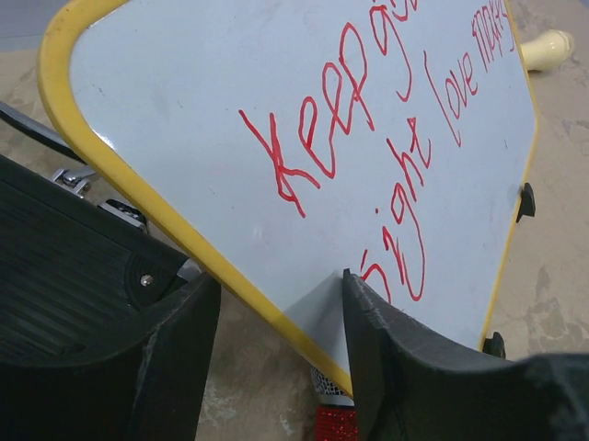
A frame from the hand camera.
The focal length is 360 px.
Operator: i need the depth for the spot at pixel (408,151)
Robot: 189 mm
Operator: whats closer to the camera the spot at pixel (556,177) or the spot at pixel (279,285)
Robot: The spot at pixel (279,285)
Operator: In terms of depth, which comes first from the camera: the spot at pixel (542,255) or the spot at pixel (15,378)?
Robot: The spot at pixel (15,378)
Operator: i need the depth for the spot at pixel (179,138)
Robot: 103 mm
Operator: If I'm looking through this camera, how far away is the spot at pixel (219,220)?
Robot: 111 mm
